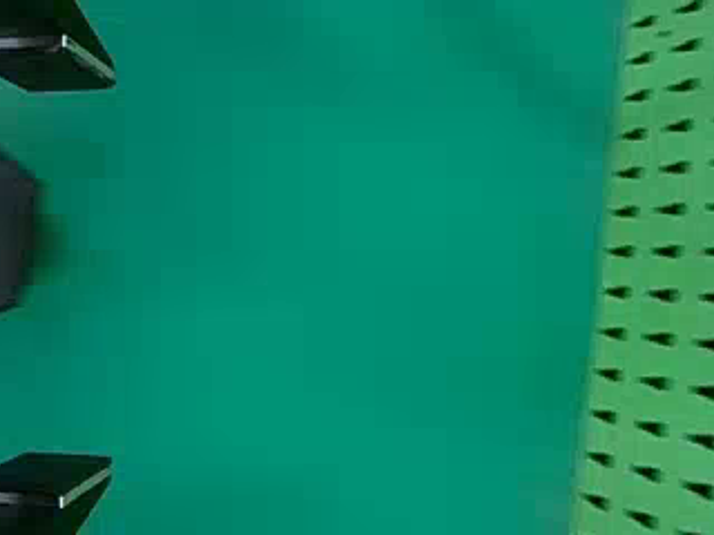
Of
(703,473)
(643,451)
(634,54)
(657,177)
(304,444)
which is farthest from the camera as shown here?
(634,54)

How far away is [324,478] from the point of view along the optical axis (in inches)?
16.01

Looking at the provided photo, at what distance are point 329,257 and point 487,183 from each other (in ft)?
0.651

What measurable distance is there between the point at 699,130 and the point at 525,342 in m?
0.316

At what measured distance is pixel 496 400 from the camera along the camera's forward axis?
511 millimetres

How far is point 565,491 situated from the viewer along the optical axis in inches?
22.79

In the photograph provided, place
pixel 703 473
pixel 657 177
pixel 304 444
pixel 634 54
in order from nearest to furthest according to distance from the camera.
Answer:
pixel 304 444 → pixel 703 473 → pixel 657 177 → pixel 634 54

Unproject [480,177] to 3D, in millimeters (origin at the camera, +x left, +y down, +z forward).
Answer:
(-126, -92, 493)

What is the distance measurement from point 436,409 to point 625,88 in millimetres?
485

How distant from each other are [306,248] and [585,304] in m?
0.383

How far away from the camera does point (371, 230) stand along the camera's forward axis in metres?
0.427

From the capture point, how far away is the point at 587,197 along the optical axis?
595 millimetres

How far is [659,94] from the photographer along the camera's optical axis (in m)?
0.591

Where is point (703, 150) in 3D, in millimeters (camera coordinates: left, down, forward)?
(-392, -133, 545)

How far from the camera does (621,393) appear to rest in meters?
0.567

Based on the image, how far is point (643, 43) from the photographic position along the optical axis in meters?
0.616

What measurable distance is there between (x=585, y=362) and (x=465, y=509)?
0.793ft

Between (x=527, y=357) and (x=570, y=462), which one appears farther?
(x=570, y=462)

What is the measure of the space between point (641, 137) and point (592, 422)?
0.358 meters

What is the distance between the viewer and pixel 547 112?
1.793 feet

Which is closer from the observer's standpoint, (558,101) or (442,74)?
(442,74)

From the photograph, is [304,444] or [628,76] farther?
[628,76]

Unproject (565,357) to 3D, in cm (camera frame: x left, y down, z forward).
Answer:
(-24.8, 10.8, 57.4)
